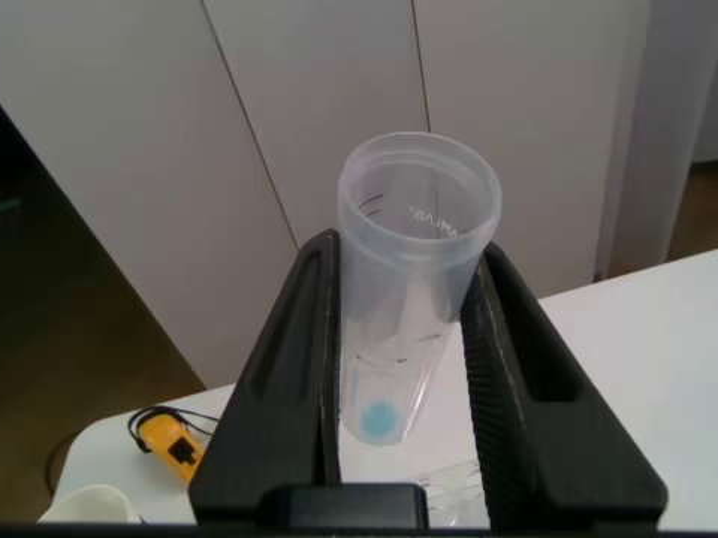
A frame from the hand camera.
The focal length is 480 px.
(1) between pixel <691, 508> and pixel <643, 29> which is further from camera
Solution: pixel <643, 29>
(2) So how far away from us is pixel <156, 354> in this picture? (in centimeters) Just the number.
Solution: 163.5
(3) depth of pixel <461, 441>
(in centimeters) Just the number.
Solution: 38.8
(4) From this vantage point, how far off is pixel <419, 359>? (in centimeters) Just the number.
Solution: 12.3
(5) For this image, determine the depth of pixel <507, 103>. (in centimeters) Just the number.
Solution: 98.3
